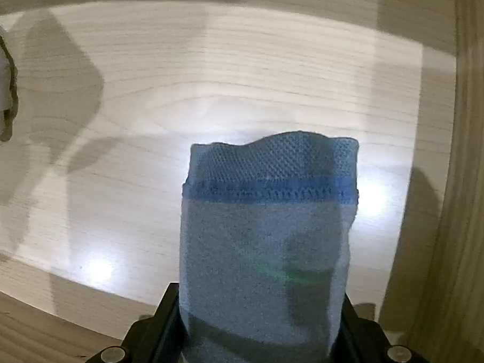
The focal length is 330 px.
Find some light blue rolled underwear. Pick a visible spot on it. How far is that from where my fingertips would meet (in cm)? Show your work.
Where the fingertips would meet: pixel (254, 296), depth ≈ 12.9 cm
Light blue rolled underwear: pixel (265, 262), depth ≈ 7.9 cm
Ahead = object depth - fingertip depth = 7.9 - 12.9 = -5.0 cm
Right of the fingertips ≈ 0.2 cm
Down from the fingertips ≈ -2.3 cm
Total distance = √(ahead² + right² + down²) = √((-5.0)² + 0.2² + (-2.3)²) = 5.5 cm
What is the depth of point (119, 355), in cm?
6.9
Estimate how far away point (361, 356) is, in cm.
7.1
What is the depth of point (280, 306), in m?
0.081
